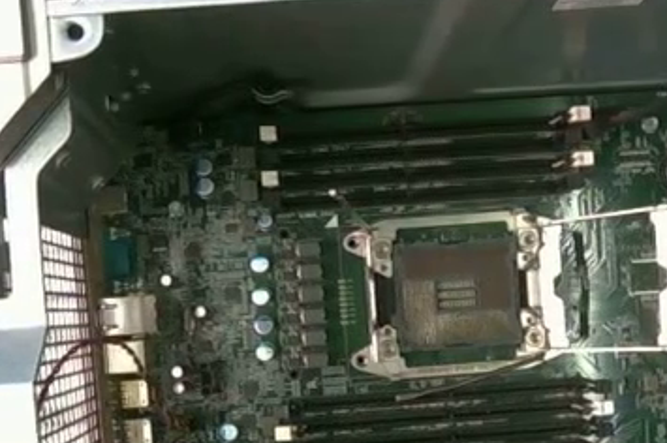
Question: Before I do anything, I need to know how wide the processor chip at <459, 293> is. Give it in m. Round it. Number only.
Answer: 0.06

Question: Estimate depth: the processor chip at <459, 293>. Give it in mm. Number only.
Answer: 349

